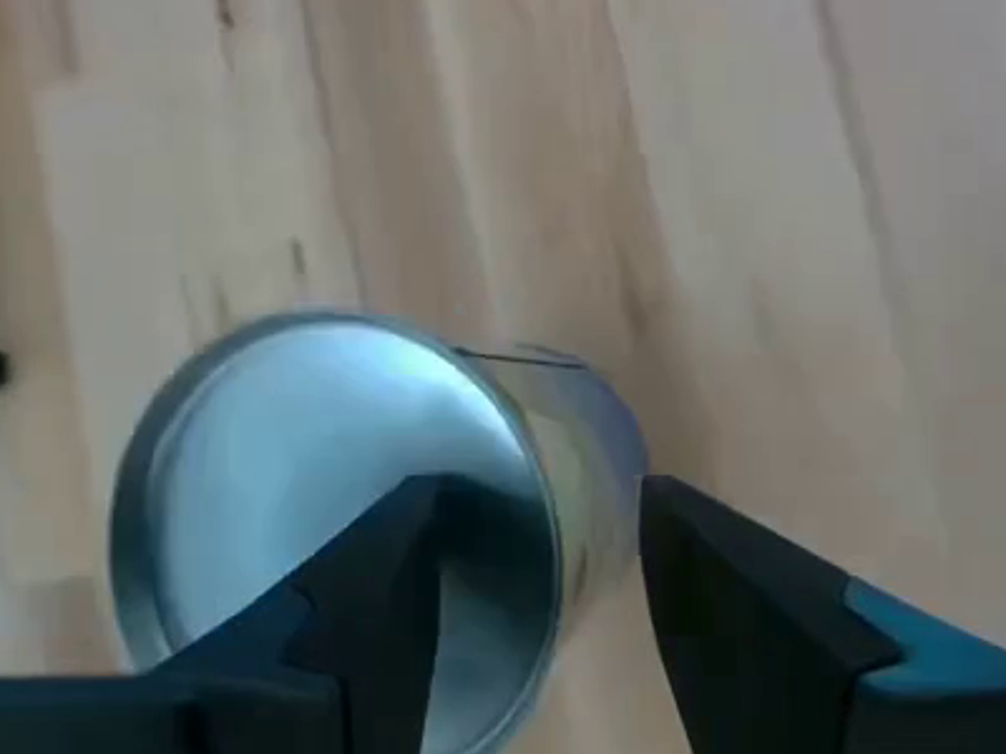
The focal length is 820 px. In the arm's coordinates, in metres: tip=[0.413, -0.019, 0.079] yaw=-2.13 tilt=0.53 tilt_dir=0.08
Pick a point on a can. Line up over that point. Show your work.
Can: pixel (330, 403)
Where the gripper would land: (539, 514)
Offset right in the image: about -0.029 m
Offset up in the image: about 0.015 m
Image right, in the arm's axes = (cos(yaw), sin(yaw)) = (cos(-2.13), sin(-2.13)) = (-0.531, -0.848)
Image up, in the arm's axes = (-sin(yaw), cos(yaw)) = (0.848, -0.531)
Move = offset right * image right + offset up * image up = -0.029 * (-0.531, -0.848) + 0.015 * (0.848, -0.531) = (0.028, 0.017) m
New position = tip + move = (0.413, -0.019) + (0.028, 0.017) = (0.441, -0.002) m
Length of the move = sqrt(0.028^2 + 0.017^2) = 0.033 m
Lined up to begin with (within 0.02 m)? 0.033 >= 0.02, so no
